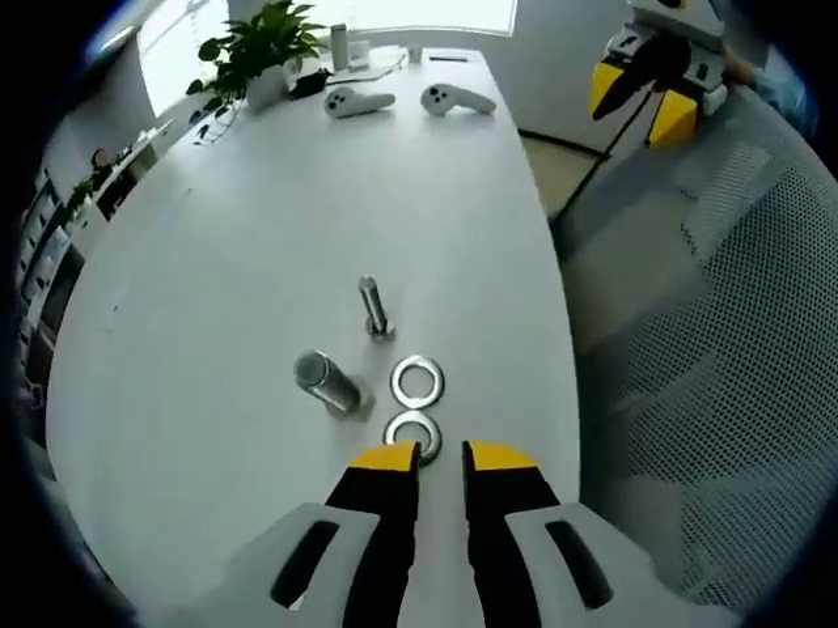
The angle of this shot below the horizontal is 61 degrees.
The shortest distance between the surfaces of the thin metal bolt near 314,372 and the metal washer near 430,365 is 2.0 cm.
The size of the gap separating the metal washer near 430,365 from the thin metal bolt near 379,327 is 2.0 cm.
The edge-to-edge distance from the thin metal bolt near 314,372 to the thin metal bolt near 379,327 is 3.9 cm.
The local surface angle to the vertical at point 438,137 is 90 degrees.
